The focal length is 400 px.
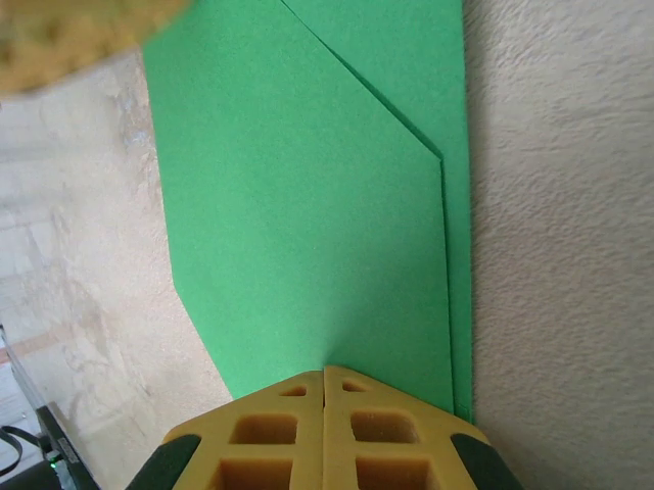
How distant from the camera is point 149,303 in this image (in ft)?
0.53

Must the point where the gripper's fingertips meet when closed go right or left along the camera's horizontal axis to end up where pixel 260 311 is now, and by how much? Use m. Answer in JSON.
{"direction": "left", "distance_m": 0.017}

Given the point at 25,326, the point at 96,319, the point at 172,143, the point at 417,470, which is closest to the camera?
the point at 417,470

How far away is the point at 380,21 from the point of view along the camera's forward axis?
6.1 centimetres

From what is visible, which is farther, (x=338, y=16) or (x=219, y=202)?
(x=219, y=202)

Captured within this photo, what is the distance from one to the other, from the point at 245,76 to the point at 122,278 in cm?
12.5

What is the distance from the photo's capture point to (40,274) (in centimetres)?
29.1

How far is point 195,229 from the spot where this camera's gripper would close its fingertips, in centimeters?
5.9

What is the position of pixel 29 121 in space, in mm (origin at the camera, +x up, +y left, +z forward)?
(64, 157, 212)

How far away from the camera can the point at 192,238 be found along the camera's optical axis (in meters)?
0.12

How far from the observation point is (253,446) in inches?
2.38

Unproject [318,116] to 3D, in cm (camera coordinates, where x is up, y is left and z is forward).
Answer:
(2.3, 0.1, 7.4)

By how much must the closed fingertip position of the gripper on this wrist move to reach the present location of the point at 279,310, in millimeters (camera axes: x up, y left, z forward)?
(17, 12, 4)

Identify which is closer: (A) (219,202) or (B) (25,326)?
(A) (219,202)

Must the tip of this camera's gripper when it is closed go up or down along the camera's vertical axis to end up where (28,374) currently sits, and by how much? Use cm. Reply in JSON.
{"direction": "down", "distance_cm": 13.3}

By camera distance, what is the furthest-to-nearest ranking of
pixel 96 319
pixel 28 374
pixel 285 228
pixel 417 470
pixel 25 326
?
pixel 28 374 > pixel 25 326 > pixel 96 319 > pixel 285 228 > pixel 417 470

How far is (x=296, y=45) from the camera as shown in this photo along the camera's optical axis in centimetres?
7.4

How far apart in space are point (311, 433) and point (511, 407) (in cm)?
3.3

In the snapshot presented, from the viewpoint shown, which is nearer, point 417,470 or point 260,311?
point 417,470

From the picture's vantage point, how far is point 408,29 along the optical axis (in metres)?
0.06

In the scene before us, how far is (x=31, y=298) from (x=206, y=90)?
346mm

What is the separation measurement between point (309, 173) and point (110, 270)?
0.14 m

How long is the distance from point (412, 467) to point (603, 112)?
0.177 feet

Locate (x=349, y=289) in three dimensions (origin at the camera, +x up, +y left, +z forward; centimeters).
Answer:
(-0.9, -0.5, 8.0)

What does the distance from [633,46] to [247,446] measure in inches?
2.81

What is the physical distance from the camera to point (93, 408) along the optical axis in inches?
11.25

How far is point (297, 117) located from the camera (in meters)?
0.08
